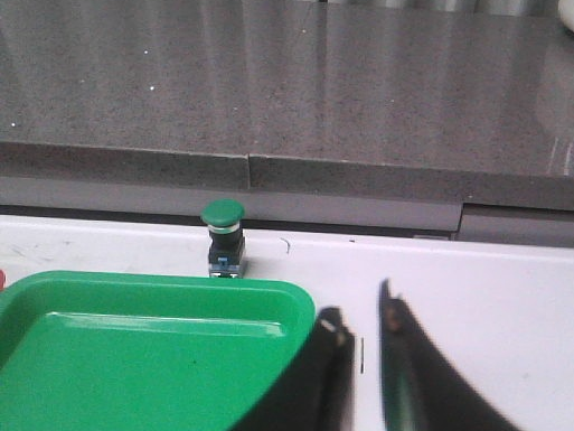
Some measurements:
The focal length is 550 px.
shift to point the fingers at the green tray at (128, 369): 18.4 cm to the left, then 21.2 cm down
